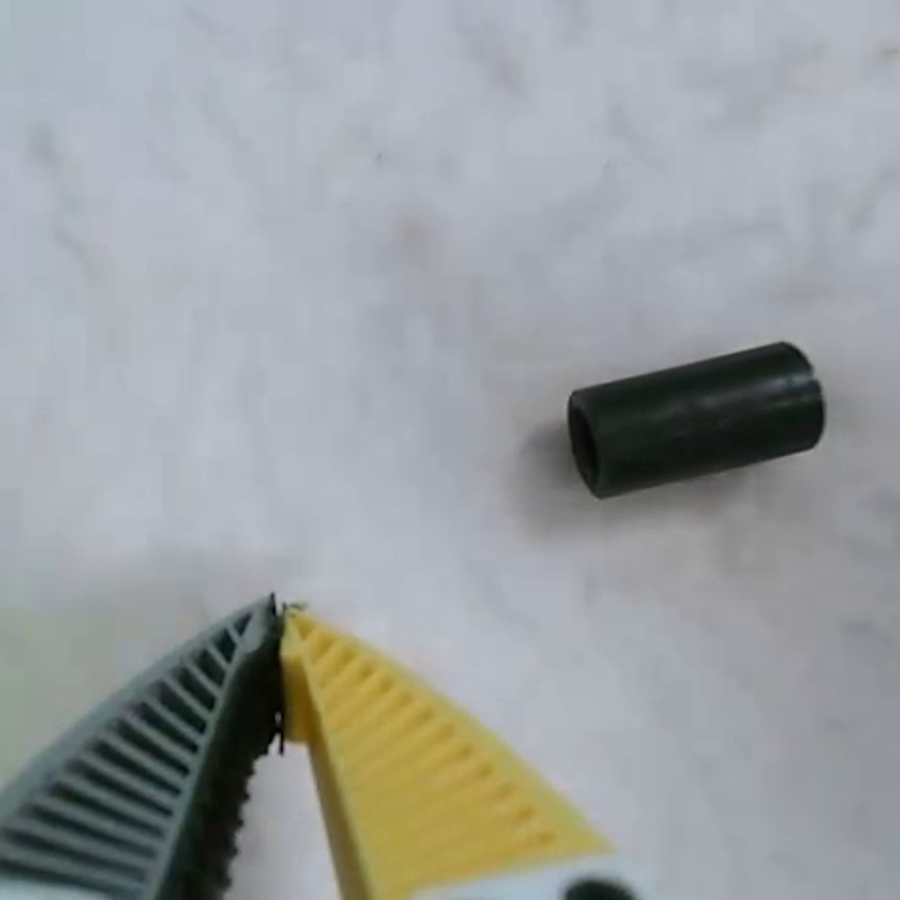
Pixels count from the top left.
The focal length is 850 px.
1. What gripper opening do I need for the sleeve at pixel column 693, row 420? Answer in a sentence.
Side to side, the width of the sleeve at pixel column 693, row 420 is about 0.018 m.
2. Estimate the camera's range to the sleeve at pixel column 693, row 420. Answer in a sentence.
The camera's distance to the sleeve at pixel column 693, row 420 comes out to 0.131 m.
